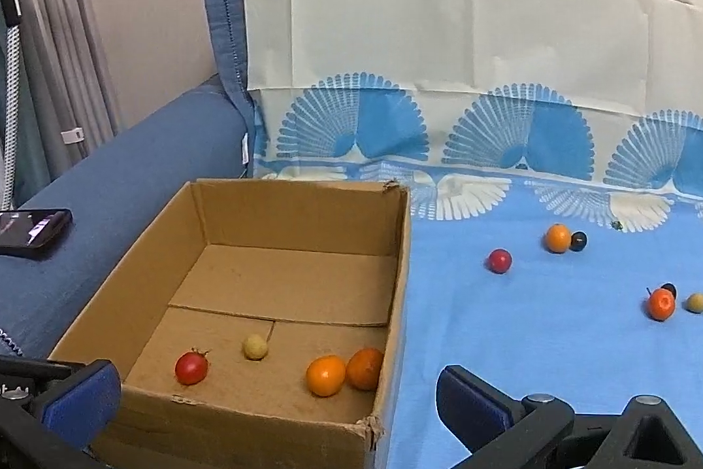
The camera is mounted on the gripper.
If a tool must reach the red fruit at (191,369) from the side not facing the orange at (325,375), is that left or right, from the camera's view?

Left.

To crop this photo so the orange at (325,375) stays in but the red fruit at (191,369) is cut off, which side should I trim from, right or left?

Left.

